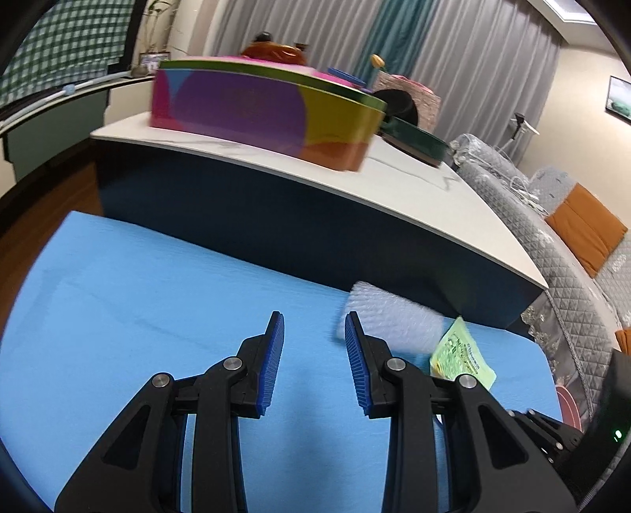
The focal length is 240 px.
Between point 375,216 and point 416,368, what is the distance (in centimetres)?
13.4

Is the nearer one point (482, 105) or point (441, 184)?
point (441, 184)

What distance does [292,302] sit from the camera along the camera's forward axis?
0.696ft

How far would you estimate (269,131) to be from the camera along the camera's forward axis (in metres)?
0.186

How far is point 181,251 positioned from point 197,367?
0.390ft

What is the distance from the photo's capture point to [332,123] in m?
0.177

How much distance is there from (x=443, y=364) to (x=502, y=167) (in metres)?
1.712

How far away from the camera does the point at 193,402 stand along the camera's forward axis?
0.062 meters

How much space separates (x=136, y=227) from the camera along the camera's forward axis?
21.4 centimetres

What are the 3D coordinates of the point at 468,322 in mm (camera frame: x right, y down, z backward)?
(191, 82, -254)

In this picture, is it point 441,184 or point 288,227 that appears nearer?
point 288,227

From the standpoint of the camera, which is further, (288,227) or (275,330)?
(288,227)

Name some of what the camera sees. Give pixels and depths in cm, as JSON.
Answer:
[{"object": "bubble-wrap roll", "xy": [390, 320], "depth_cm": 18.1}]

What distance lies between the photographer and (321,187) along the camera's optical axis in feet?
0.582

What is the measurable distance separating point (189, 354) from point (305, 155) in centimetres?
18.5

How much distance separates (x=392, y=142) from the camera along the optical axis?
0.431 metres

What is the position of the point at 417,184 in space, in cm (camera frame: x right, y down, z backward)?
(12.2, -8.8, -26.6)

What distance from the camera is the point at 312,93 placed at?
16.2 cm
